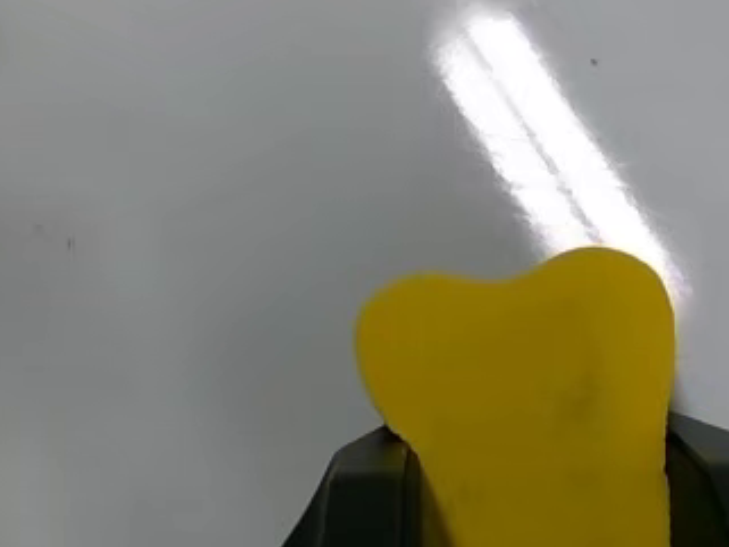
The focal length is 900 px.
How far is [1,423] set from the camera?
0.443 feet

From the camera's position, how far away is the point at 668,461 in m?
0.086

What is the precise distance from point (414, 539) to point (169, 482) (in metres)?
0.055

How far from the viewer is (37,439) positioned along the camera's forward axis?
133mm

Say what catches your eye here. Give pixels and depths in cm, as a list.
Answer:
- eraser [537, 484]: 8.6 cm

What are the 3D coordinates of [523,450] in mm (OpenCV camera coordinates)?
(16, 18, 87)

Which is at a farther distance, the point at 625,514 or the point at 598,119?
the point at 598,119

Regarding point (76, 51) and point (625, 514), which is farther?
point (76, 51)

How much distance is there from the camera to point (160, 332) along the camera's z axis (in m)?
0.132

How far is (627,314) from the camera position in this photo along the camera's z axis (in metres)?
0.090

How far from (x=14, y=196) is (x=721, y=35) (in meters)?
0.107

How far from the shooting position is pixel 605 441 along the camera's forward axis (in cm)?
8.6

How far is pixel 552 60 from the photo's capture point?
0.128 m

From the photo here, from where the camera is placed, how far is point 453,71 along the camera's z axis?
0.132m

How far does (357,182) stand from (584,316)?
0.049 m

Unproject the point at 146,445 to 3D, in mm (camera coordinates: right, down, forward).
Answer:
(-30, 24, 127)
